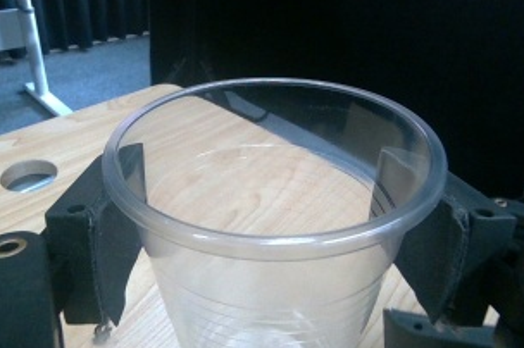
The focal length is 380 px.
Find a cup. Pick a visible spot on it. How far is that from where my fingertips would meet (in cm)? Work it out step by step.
Where the fingertips would meet: at (257, 185), depth ≈ 11.4 cm
Cup: at (290, 164), depth ≈ 13.6 cm
Ahead = object depth − fingertip depth = 13.6 − 11.4 = 2.2 cm
Right of the fingertips ≈ 1.4 cm
Down from the fingertips ≈ -0.6 cm
Straight-line distance = √(ahead² + right² + down²) = √(2.2² + 1.4² + (-0.6)²) = 2.7 cm
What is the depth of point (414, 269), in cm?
8.7
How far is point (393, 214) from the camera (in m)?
0.07
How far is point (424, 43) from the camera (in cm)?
98.5
